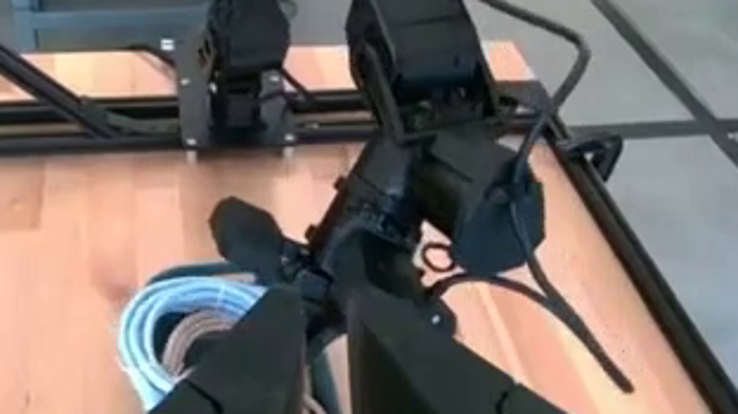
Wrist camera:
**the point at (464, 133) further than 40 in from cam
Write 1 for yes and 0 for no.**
0

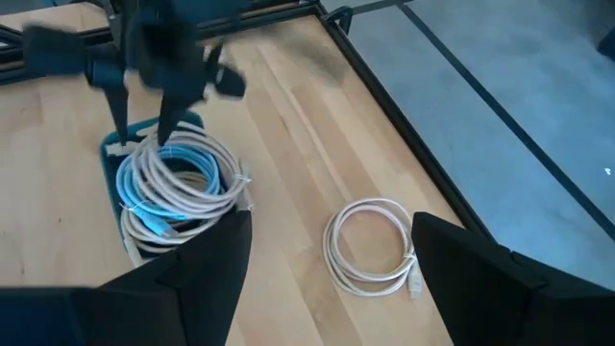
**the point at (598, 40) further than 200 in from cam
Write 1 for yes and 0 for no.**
0

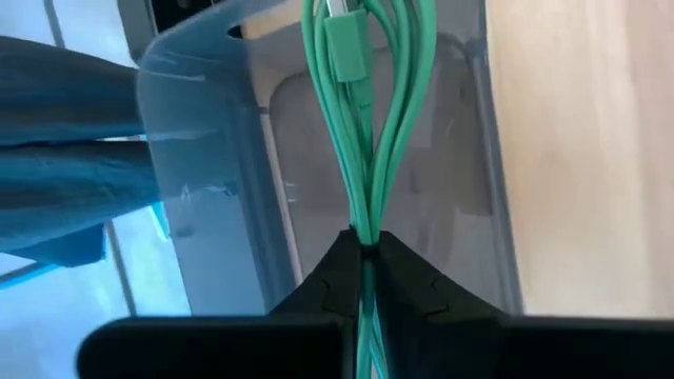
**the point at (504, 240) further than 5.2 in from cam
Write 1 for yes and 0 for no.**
1

